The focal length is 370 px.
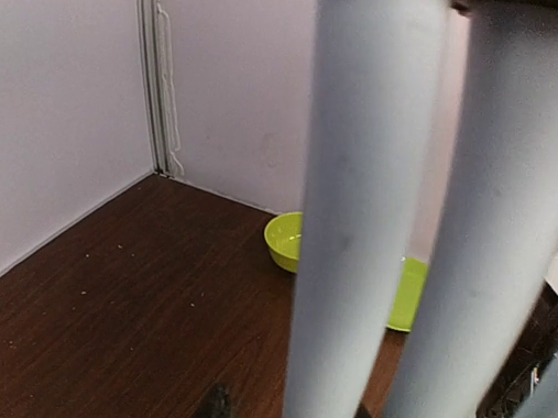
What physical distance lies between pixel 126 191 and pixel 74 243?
0.179 m

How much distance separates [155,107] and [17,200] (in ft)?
1.202

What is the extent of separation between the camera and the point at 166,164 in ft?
2.768

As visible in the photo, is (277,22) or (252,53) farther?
(252,53)

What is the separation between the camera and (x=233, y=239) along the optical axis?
617 mm

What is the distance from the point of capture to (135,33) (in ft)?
2.187

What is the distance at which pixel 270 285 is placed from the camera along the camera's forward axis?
535 millimetres

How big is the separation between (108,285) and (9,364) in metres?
0.195

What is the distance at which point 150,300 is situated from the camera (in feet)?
1.628

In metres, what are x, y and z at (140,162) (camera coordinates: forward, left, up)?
(0.785, 0.310, 0.104)

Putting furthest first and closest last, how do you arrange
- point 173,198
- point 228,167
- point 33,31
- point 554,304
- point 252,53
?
point 228,167 → point 173,198 → point 252,53 → point 33,31 → point 554,304

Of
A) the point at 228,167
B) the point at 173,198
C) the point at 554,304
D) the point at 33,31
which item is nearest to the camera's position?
the point at 554,304

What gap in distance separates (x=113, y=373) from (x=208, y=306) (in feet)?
0.527

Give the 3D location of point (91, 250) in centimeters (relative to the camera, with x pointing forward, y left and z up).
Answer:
(57.6, 31.9, -7.1)

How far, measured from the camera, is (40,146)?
0.548 m

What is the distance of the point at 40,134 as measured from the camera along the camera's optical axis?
0.542 metres

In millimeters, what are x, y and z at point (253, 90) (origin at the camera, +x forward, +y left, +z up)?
(661, 47, 218)

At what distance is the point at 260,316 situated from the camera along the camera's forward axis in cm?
48.6

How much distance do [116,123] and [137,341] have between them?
45.7cm

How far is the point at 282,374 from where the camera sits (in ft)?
1.350

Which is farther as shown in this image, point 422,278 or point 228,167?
point 228,167

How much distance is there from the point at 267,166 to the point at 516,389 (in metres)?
0.576

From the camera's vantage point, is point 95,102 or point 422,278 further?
point 95,102
